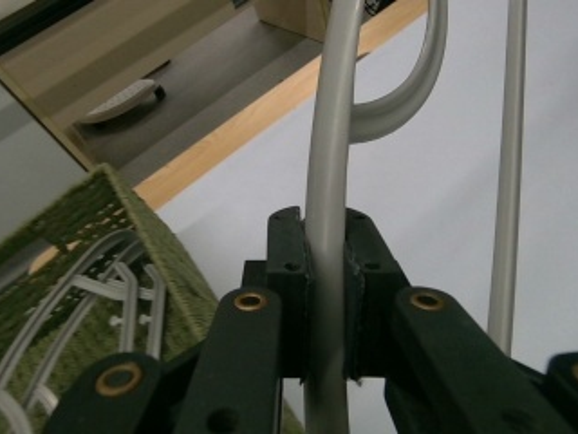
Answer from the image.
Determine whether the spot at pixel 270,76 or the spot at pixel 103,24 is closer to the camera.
The spot at pixel 103,24
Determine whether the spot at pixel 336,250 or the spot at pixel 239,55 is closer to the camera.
The spot at pixel 336,250
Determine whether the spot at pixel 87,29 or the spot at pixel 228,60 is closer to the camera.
The spot at pixel 87,29
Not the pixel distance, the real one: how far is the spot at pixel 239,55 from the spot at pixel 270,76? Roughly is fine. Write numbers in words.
Thirty-two centimetres
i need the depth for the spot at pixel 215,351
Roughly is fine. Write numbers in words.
Six centimetres
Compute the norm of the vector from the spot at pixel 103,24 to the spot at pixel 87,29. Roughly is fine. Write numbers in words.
Five centimetres
